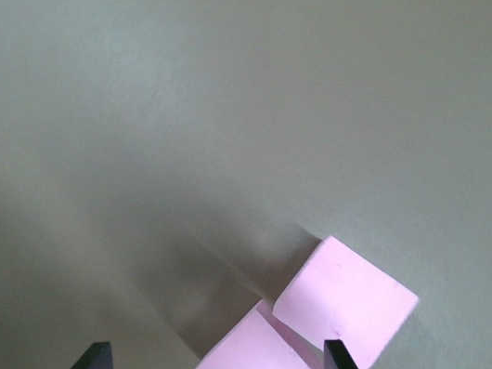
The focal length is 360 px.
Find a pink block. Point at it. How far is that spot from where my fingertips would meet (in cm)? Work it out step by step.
Where the fingertips would meet: at (218, 346), depth ≈ 16.4 cm
Pink block: at (340, 297), depth ≈ 21.5 cm
Forward = object depth - fingertip depth = 21.5 - 16.4 = 5.1 cm
Right of the fingertips ≈ 6.9 cm
Down from the fingertips ≈ -1.0 cm
Total distance = √(forward² + right² + down²) = √(5.1² + 6.9² + (-1.0)²) = 8.6 cm
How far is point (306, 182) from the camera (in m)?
0.28
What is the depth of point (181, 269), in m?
0.29
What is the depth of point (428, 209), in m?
0.27
